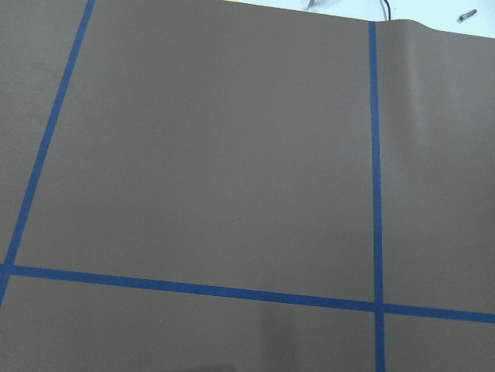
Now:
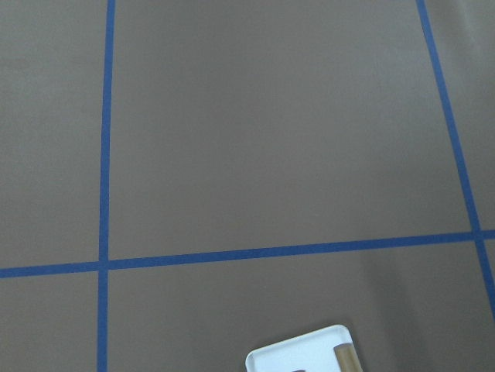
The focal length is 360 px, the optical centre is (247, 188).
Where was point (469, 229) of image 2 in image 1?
[372, 300]
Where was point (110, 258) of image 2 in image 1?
[15, 263]
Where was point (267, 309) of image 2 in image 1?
[158, 343]
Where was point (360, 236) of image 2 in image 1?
[266, 287]
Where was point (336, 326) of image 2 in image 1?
out of view
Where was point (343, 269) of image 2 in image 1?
[242, 317]
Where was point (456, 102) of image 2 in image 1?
[386, 176]
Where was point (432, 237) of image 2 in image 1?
[335, 301]
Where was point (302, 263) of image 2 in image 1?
[202, 304]
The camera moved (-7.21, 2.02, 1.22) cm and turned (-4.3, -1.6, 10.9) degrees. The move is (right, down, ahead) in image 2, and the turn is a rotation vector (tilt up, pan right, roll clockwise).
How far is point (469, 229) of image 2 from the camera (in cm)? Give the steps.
In image 1: (372, 300)
Lens distortion: small
With the camera's turn undone = (372, 300) rotated by (4.3, 1.6, -10.9) degrees = (397, 246)
Shift in x = 397 − 469 = -72 px
Pixels from centre = 397 − 247 = 150 px
Depth = (focal length × move right − pixels from centre × move ahead) / shift = (360 × (-7.21) − 150 × 1.22) / (-72) = (-2595.6 − 183) / (-72) = -2778.6 / (-72) = 38.6 cm
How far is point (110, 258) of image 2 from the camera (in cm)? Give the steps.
In image 1: (15, 263)
Lens distortion: small
With the camera's turn undone = (15, 263) rotated by (4.3, 1.6, -10.9) degrees = (48, 274)
Shift in x = 48 − 110 = -62 px
Pixels from centre = 48 − 247 = -199 px
Depth = (focal length × move right − pixels from centre × move ahead) / shift = (360 × (-7.21) − (-199) × 1.22) / (-62) = (-2595.6 − (-242.78)) / (-62) = -2352.82 / (-62) = 37.9 cm
